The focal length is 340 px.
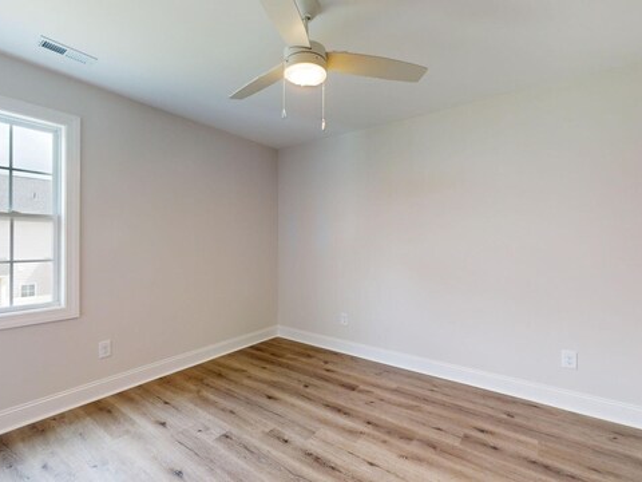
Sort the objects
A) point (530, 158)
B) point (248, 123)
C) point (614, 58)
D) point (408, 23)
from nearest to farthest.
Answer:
point (408, 23), point (614, 58), point (530, 158), point (248, 123)

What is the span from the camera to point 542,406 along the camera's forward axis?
2.64 metres

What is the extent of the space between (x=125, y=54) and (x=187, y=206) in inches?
57.1

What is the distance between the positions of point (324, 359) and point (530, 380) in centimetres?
179

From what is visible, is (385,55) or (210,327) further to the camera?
(210,327)

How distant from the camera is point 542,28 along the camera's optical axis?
1.97 m

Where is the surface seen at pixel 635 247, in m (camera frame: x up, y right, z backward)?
(-0.04, 2.12, -2.41)

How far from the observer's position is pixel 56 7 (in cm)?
166

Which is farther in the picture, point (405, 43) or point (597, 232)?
point (597, 232)

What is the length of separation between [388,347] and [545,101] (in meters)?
2.52

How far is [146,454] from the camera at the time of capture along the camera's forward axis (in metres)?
1.93

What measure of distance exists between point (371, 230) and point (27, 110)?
9.85 feet

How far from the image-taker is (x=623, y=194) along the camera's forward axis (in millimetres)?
2442

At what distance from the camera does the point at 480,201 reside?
9.77ft

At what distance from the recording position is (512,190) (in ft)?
9.30

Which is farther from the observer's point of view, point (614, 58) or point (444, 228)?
point (444, 228)

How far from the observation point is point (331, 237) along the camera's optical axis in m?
3.88

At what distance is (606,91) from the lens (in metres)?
2.49

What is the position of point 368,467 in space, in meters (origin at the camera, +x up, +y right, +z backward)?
(-1.27, 0.26, -1.90)

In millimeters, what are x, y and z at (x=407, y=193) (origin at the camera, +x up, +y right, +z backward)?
(469, 835, -3360)

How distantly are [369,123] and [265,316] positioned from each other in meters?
2.55

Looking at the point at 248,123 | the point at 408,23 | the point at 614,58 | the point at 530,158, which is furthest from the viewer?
the point at 248,123

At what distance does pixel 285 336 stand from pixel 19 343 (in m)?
2.67
